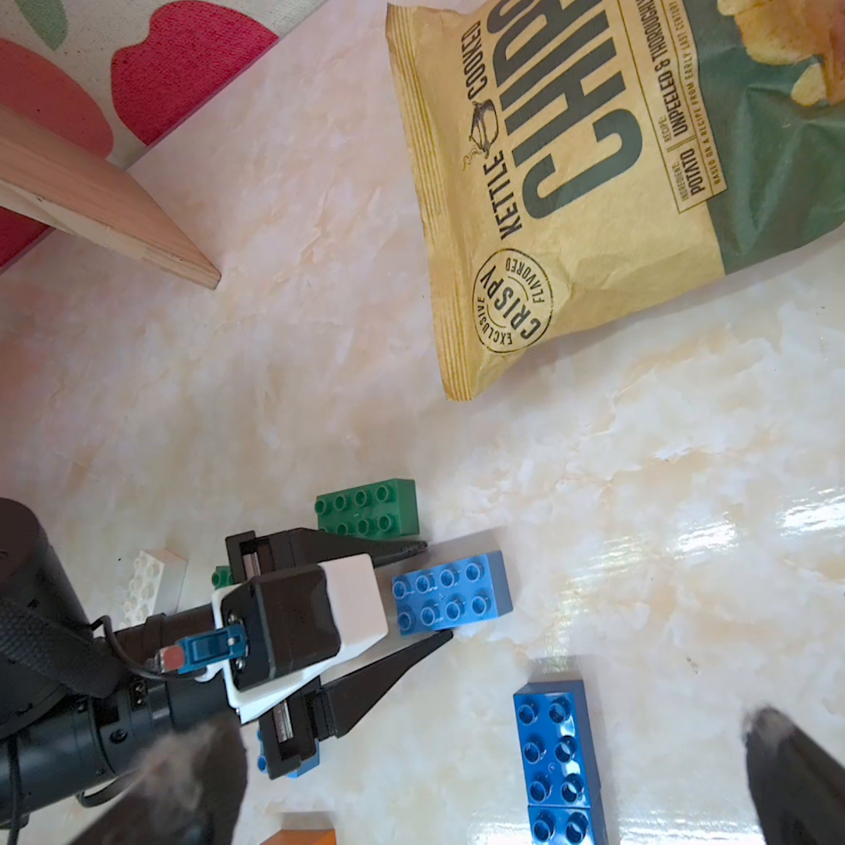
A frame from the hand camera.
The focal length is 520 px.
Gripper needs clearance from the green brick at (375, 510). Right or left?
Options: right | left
right
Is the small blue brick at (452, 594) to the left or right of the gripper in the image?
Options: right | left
left
